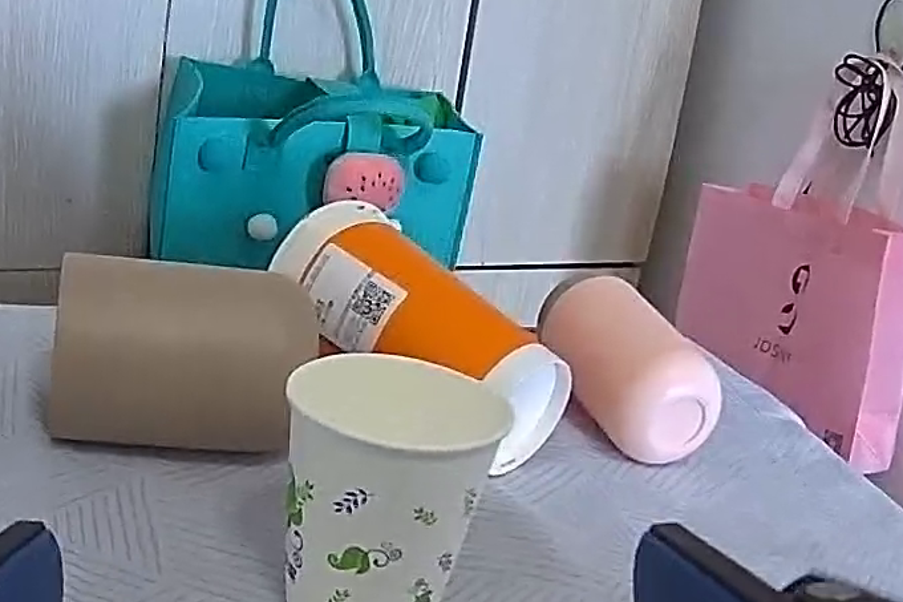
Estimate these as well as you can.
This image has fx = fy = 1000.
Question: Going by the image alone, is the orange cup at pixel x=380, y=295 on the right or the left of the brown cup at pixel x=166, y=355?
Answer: right

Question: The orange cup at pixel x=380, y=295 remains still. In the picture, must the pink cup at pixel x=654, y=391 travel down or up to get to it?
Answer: up

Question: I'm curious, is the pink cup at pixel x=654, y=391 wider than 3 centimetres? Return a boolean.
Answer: True

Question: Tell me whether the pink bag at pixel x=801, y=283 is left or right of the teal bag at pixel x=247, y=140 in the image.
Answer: right

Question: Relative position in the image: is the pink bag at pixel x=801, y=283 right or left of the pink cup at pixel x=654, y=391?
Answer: right

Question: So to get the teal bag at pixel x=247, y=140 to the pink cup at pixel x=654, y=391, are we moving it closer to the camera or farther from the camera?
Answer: closer

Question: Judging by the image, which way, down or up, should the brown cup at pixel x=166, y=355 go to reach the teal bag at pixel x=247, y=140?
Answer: up

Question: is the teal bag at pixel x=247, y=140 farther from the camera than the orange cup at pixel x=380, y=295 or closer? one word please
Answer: farther

